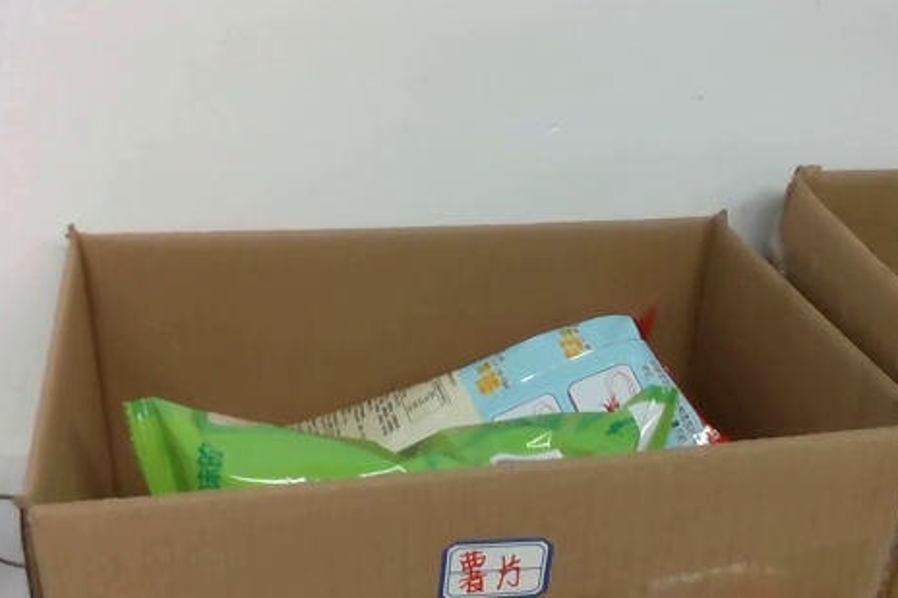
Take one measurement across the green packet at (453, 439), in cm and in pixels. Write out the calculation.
True size ≈ 20.0 cm
Edge pixels: (135, 447), (669, 435)
Apparent size = √((669 − 135)² + (447 − 435)²) = 534 px
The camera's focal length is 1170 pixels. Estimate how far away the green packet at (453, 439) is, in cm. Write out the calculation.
Depth = focal length × true size ÷ apparent size = 1170 × 20.0 ÷ 534 = 43.8 cm
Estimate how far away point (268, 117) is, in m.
0.526
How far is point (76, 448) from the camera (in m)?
0.438
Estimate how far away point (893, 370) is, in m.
0.481
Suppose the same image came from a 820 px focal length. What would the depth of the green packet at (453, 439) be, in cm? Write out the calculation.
Depth = focal length × true size ÷ apparent size = 820 × 20.0 ÷ 534 = 30.7 cm
